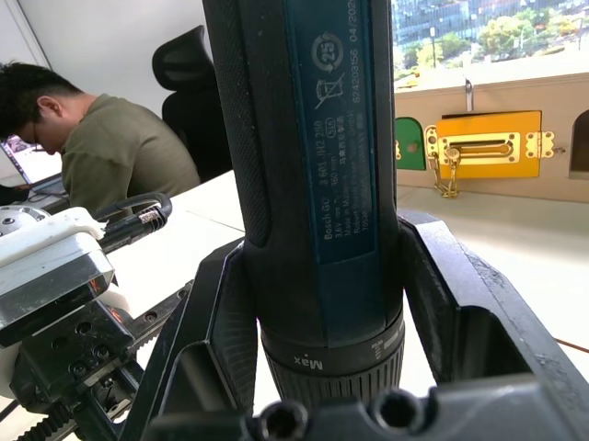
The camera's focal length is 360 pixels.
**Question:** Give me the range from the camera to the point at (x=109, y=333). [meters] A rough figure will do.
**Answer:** About 0.15 m.

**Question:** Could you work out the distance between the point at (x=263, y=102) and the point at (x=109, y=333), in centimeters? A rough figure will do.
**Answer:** About 13 cm.

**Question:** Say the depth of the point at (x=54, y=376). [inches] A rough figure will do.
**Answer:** About 5 in.

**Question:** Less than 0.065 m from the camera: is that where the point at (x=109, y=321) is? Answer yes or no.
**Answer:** No.

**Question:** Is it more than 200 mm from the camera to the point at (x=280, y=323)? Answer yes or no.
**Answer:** No.

